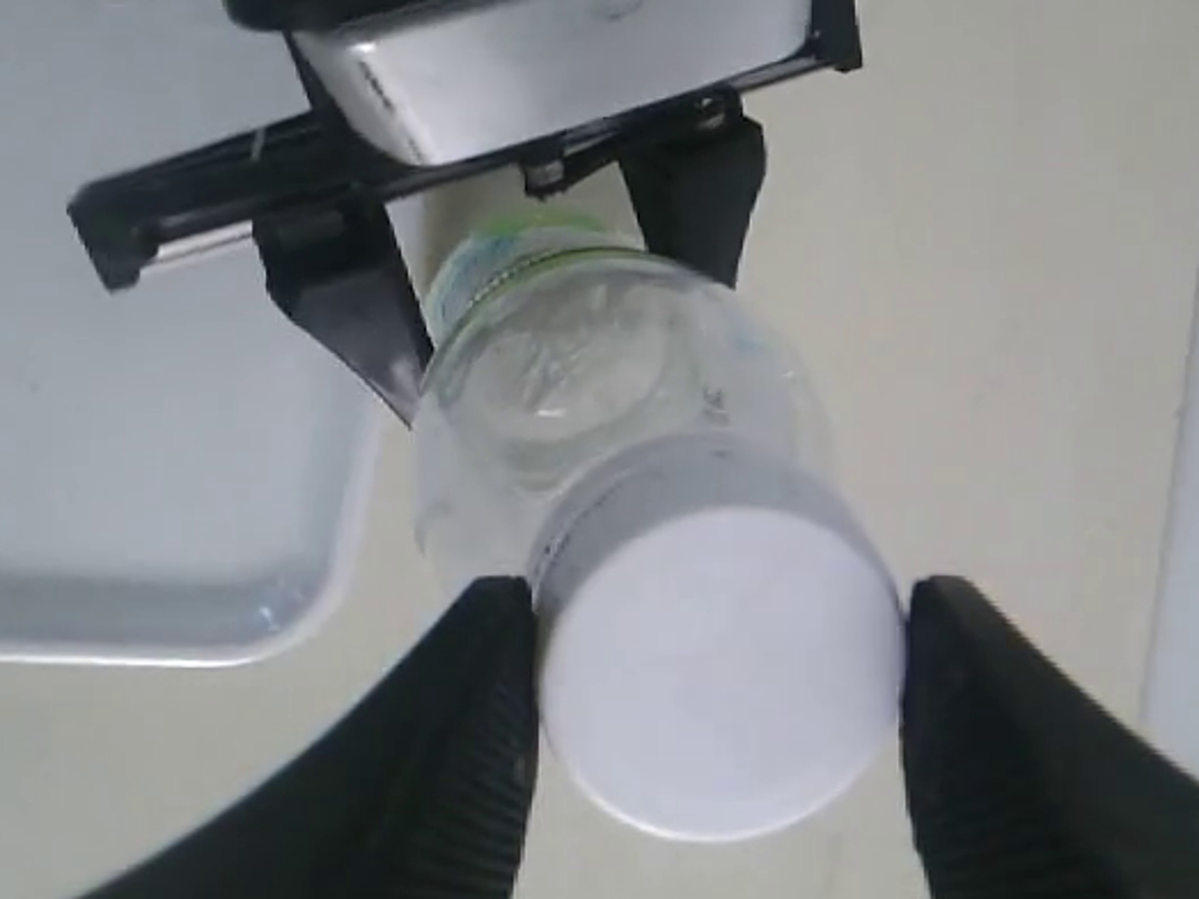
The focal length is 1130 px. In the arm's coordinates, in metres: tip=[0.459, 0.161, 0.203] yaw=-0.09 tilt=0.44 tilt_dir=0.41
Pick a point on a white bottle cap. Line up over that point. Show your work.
White bottle cap: pixel (714, 679)
Going straight down, the gripper lands at: (406, 349)
Gap right in the picture ≈ -0.010 m, ignoring height (the point only appears right of the landing spot because of the viewpoint)
Gap up in the picture ≈ 0.009 m, ignoring height (the point only appears below the landing spot because of the viewpoint)
Picture right, in the arm's axes = (cos(yaw), sin(yaw)) = (cos(-0.09), sin(-0.09)) = (0.996, -0.090)
Picture up, in the arm's axes = (-sin(yaw), cos(yaw)) = (0.090, 0.996)
Move = gap right × picture right + gap up × picture up = -0.010 × (0.996, -0.090) + 0.009 × (0.090, 0.996) = (-0.009, 0.010) m
Target = tip + move = (0.459, 0.161) + (-0.009, 0.010) = (0.450, 0.171) m
Length of the move = √((-0.009)² + 0.010²) = 0.013 m
Already lined up (within 0.02 m)? 0.013 < 0.02, so yes
